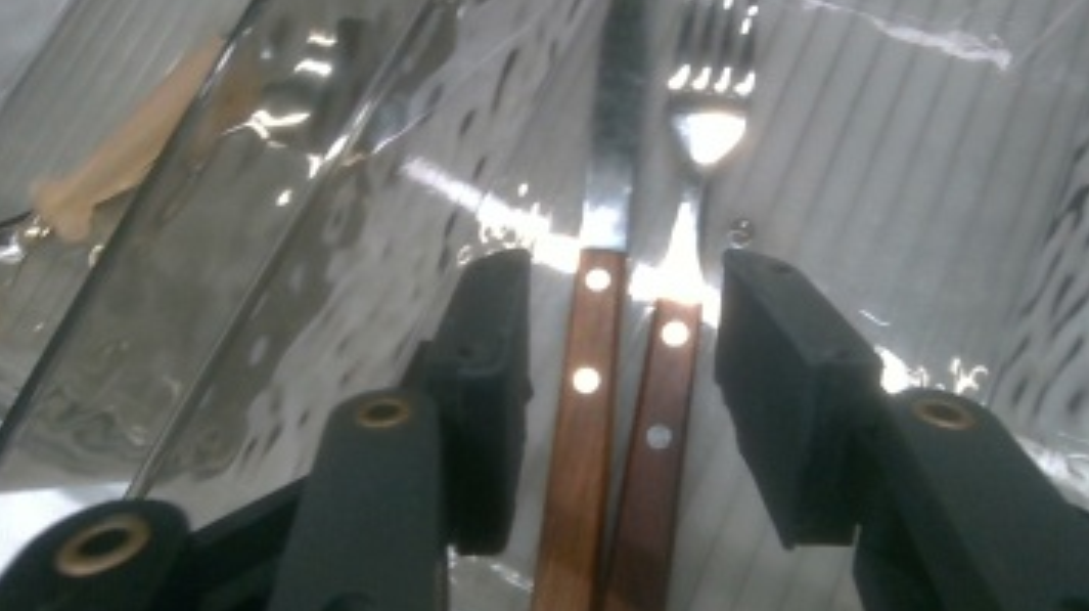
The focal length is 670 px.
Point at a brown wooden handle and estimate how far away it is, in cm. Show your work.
Pixel: (654, 455)
Edges: (627, 461), (679, 468)
Span in pixels = √((679 − 627)² + (468 − 461)²) = 52 px
Physical span ≈ 1.4 cm
Distance = focal length × physical span ÷ span in pixels = 670 × 1.4 ÷ 52 = 18.0 cm
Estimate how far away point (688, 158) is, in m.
0.201
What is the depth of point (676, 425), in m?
0.178
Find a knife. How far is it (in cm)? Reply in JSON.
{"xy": [565, 597], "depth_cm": 16.4}
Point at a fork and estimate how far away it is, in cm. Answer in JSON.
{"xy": [710, 84], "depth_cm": 20.6}
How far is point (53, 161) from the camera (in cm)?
23.3
